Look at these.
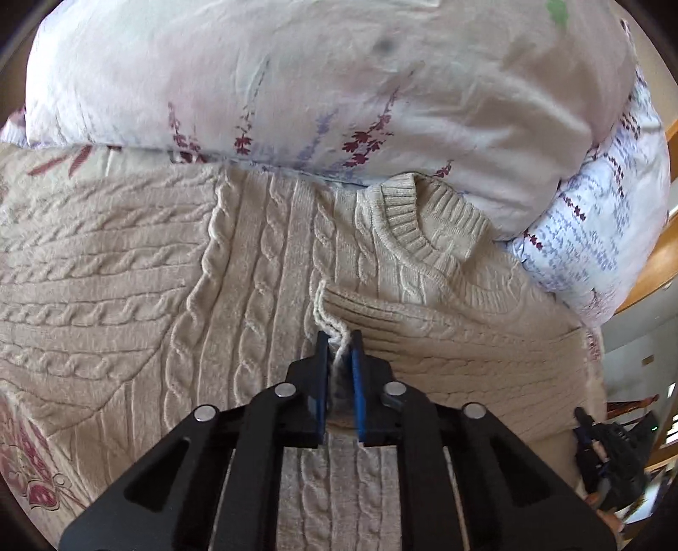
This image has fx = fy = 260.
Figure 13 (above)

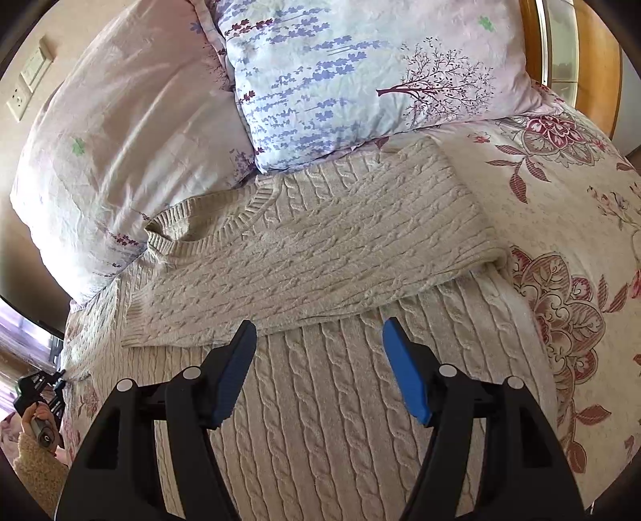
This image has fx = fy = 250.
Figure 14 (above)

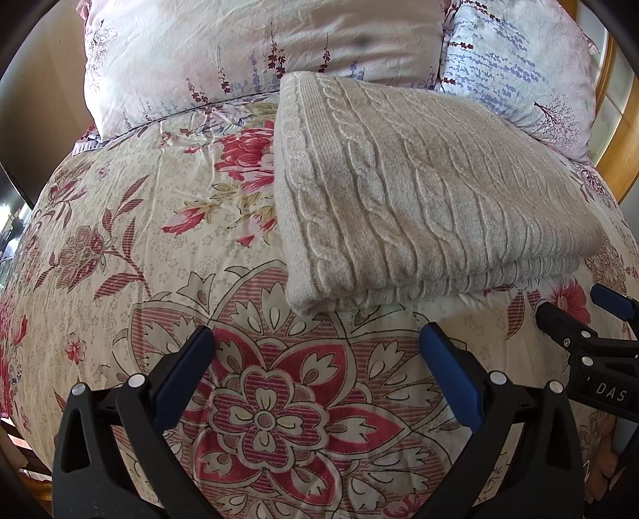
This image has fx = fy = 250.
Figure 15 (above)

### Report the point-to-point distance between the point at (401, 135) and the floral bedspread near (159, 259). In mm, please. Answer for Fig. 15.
about 160 mm

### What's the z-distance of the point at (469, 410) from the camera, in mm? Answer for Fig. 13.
about 64 mm

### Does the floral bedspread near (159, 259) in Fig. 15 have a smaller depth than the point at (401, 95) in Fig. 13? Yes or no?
no

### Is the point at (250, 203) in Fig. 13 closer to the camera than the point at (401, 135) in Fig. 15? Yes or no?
no

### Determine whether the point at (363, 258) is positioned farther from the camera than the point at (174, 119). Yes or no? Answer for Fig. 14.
no

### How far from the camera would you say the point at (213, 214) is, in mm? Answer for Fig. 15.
about 148 mm

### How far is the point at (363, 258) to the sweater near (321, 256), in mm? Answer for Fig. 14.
about 34 mm

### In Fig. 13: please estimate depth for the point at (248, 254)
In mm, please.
about 120 mm

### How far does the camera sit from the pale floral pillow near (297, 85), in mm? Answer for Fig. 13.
about 88 mm

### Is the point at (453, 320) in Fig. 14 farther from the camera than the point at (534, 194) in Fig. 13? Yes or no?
no

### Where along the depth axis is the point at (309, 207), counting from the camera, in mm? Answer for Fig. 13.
about 147 mm

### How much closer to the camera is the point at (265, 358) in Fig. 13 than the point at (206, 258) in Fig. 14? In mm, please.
140 mm

